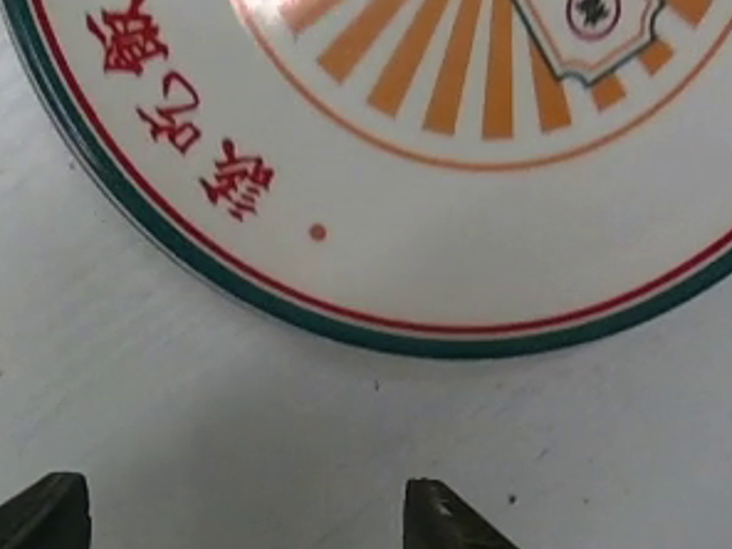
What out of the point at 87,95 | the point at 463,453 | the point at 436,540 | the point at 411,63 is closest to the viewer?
the point at 436,540

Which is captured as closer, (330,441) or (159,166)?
(159,166)

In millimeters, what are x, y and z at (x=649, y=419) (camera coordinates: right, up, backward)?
(65, -34, -230)

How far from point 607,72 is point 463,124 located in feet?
0.103

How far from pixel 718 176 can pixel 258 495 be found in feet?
0.393

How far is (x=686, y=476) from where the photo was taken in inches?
9.22

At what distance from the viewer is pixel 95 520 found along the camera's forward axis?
206 millimetres

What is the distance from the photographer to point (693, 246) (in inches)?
8.43

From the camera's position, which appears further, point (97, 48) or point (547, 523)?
point (547, 523)

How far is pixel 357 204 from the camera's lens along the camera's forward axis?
0.655ft

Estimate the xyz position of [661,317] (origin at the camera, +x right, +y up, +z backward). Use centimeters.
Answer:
(6.6, -1.0, -22.6)

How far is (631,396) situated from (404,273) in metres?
0.065

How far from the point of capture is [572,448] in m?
0.227

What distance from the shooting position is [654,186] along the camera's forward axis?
21.4 centimetres

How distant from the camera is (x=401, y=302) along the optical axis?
0.204 metres

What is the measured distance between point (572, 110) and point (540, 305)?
40 millimetres

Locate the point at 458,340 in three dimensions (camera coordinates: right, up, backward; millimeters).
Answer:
(19, -14, -210)

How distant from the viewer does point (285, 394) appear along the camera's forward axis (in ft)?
0.692

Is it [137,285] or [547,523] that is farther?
[547,523]

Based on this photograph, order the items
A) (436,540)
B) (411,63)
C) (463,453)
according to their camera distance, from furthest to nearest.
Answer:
(463,453) → (411,63) → (436,540)

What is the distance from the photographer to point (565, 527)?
0.230 meters

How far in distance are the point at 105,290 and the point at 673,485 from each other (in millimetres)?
140

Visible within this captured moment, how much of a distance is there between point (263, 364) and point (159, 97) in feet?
0.197
